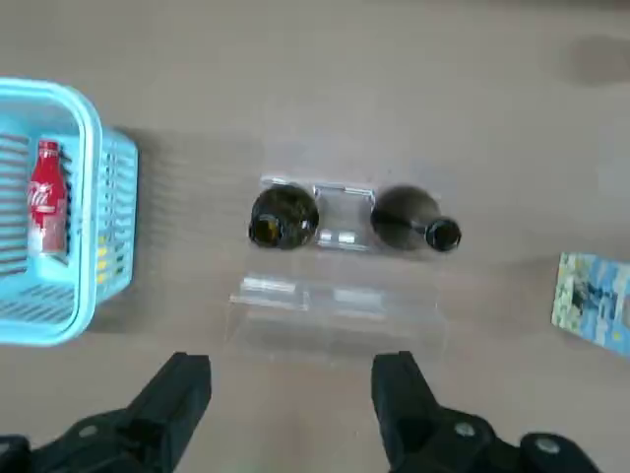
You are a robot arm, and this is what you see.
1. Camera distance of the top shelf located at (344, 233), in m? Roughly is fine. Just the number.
0.63
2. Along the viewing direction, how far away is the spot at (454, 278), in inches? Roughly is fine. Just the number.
25
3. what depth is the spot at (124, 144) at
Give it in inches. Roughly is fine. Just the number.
23
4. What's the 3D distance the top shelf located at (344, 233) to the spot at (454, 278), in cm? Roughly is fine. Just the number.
20
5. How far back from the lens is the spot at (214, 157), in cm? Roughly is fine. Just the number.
62
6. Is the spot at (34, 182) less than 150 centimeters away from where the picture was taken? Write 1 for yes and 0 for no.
1
